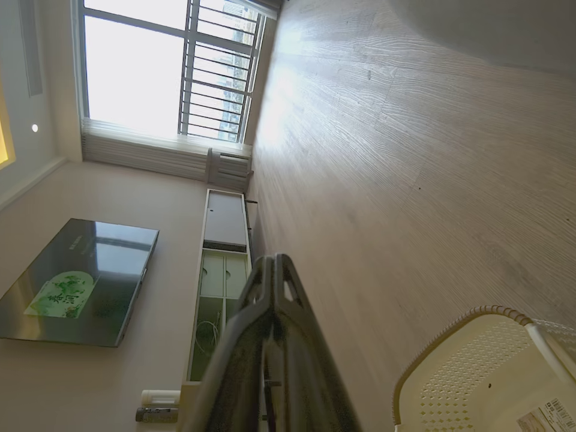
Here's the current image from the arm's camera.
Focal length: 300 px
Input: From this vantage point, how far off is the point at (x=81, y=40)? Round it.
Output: 3.3 metres
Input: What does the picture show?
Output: A sideways view of a living room with a wood-look floor, a wall-mounted screen, a low cabinet, a bright window and a cream basket, with dark gripper fingers in front.
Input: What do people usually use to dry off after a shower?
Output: A towel
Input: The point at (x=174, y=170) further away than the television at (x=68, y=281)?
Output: yes
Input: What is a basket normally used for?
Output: It is used for holding or carrying things.
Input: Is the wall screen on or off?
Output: It's on.
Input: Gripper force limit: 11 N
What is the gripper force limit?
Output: 11 N
